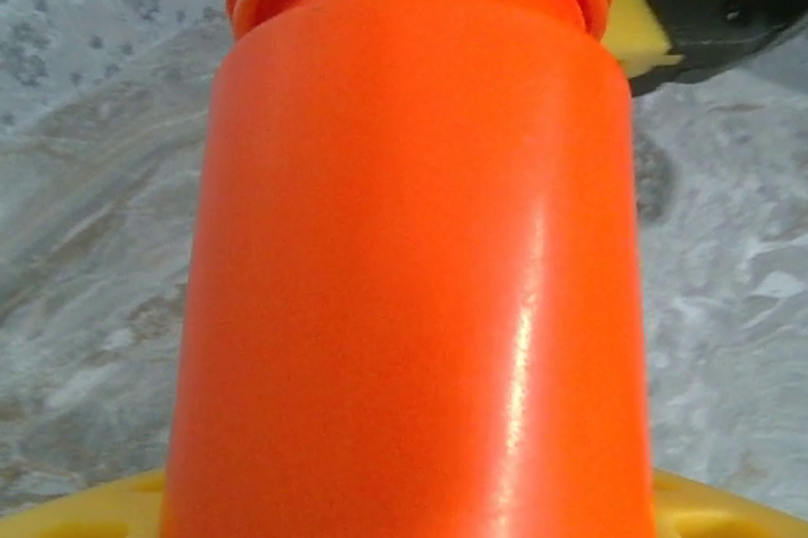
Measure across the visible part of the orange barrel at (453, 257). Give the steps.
Real span ≈ 4.7 cm
Edge pixels: (193, 257), (638, 257)
Span in the image = 638 - 193 = 445 px
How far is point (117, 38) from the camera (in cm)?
51.1
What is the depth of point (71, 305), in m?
0.36
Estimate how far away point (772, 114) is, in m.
0.50
